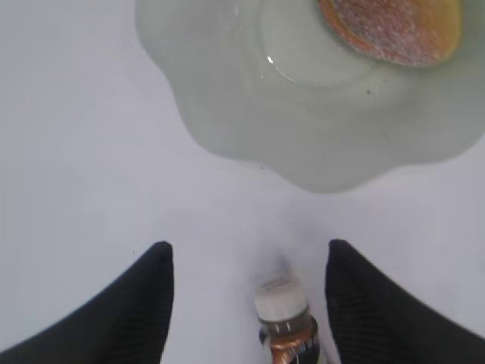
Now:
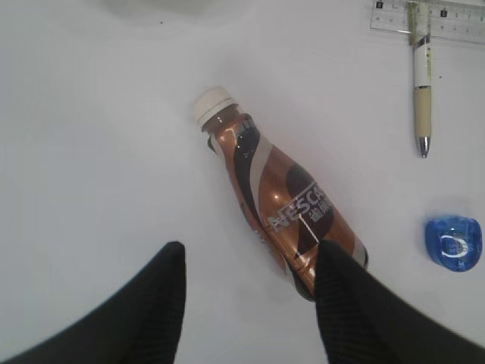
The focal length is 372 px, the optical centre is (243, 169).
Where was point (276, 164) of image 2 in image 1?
out of view
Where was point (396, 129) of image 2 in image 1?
out of view
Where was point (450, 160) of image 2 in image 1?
out of view
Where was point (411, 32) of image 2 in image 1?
out of view
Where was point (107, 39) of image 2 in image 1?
[191, 160]
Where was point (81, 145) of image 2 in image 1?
[123, 257]
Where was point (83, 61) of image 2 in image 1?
[157, 172]
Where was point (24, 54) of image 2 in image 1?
[99, 142]
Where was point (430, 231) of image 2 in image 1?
out of view
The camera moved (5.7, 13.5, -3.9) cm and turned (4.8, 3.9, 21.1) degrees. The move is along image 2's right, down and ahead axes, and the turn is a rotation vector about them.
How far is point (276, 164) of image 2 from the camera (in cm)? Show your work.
Same point in image 1: out of view, so can't triangulate
Depth by eye ≈ 25.2 cm
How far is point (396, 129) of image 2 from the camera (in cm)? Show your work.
Same point in image 1: out of view, so can't triangulate
Depth by eye ≈ 29.7 cm
